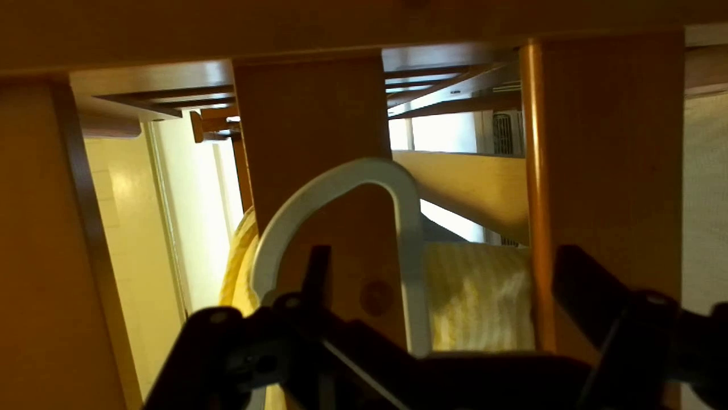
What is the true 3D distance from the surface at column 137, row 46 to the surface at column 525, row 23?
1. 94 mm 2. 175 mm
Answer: 2. 175 mm
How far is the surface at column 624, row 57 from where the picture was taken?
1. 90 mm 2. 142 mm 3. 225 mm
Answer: 3. 225 mm
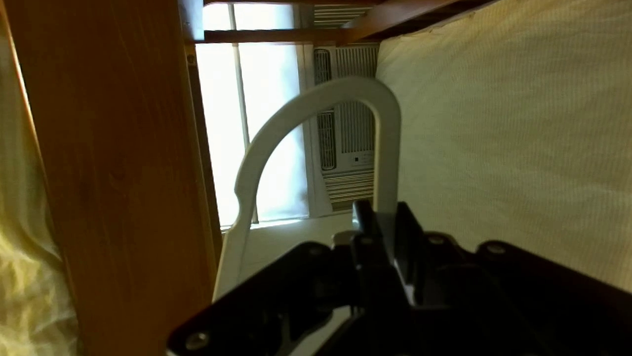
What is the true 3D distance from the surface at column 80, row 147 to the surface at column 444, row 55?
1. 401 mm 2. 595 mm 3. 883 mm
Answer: 3. 883 mm
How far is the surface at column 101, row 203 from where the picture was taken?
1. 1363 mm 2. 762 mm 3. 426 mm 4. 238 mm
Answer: 4. 238 mm
